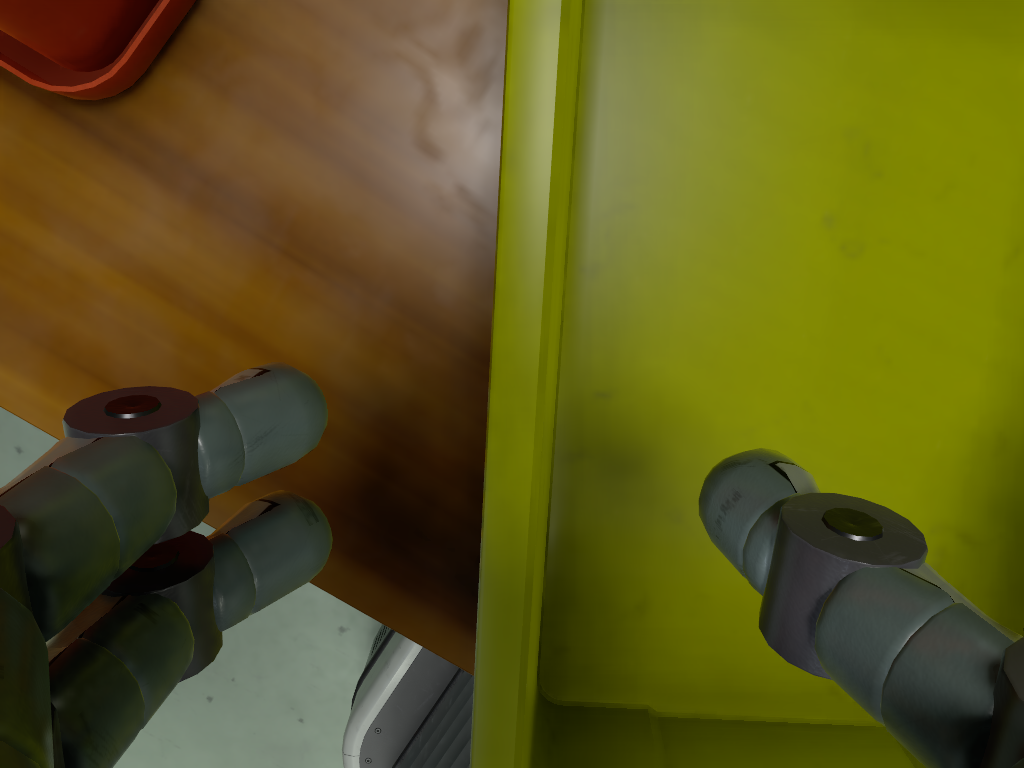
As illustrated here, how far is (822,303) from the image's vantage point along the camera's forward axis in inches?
11.05

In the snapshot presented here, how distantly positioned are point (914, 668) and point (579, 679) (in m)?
0.243

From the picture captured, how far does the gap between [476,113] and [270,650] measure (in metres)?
1.165

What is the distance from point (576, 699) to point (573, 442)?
0.107 meters

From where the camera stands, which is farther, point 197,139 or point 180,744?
point 180,744

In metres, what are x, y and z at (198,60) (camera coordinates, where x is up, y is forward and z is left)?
(0.112, 0.266, 0.108)

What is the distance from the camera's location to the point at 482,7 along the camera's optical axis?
10.37 inches

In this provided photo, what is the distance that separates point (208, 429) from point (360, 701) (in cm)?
98.9

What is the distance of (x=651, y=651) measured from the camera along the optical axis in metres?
0.308

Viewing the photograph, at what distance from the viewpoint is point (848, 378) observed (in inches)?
11.27

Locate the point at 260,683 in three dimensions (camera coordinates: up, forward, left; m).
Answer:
(-0.486, 1.252, 0.408)

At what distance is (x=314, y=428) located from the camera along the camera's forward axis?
117 mm

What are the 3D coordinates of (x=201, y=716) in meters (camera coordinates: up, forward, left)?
(-0.545, 1.263, 0.509)

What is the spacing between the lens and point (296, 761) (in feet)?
4.202

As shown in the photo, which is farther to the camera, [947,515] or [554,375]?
[947,515]

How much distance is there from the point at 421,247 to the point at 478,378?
2.06 inches

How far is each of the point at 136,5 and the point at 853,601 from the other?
27.3 centimetres

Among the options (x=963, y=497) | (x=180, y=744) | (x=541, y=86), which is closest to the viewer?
(x=541, y=86)

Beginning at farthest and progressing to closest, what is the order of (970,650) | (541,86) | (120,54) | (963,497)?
(963,497), (120,54), (541,86), (970,650)

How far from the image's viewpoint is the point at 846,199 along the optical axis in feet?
0.897

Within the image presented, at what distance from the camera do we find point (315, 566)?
12.5 centimetres

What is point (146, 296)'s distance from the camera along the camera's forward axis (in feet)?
0.926

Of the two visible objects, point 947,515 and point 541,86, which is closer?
point 541,86
